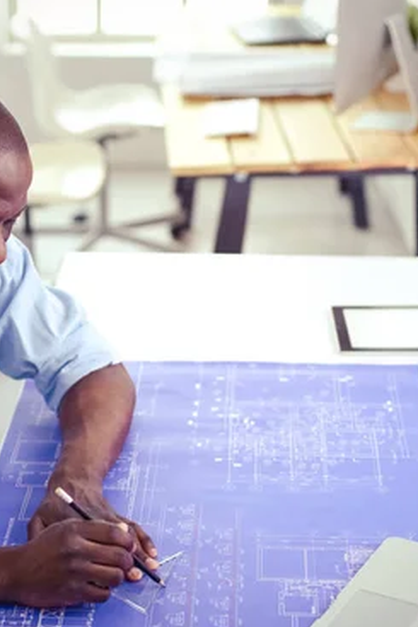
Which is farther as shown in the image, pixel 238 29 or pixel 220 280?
pixel 238 29

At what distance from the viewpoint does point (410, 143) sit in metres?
3.34

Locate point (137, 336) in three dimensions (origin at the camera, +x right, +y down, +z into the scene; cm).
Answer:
(-11, 4, 215)

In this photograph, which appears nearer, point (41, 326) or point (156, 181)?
point (41, 326)

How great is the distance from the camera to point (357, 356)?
6.79 ft

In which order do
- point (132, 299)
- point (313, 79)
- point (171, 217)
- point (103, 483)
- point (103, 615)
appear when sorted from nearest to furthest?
1. point (103, 615)
2. point (103, 483)
3. point (132, 299)
4. point (313, 79)
5. point (171, 217)

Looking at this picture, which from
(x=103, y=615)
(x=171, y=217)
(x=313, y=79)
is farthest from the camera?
(x=171, y=217)

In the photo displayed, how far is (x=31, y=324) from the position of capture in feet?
6.37

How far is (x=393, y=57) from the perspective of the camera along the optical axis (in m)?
3.58

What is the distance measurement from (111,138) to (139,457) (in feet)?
8.96

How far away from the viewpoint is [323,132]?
11.2ft

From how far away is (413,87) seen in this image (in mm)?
3409

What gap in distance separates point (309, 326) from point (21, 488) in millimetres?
658

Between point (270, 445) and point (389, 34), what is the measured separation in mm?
1959

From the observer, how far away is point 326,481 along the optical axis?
1717 mm

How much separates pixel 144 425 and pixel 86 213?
3.12 metres

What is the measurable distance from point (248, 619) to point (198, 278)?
1034 millimetres

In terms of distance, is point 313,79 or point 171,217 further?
point 171,217

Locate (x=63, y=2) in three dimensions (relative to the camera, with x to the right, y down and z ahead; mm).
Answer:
(-508, -1090, 4781)

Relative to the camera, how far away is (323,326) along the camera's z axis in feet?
7.18

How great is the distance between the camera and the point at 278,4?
4760 millimetres

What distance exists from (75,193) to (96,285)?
5.06ft

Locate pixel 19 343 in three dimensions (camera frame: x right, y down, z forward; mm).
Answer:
(-266, 42, 1918)
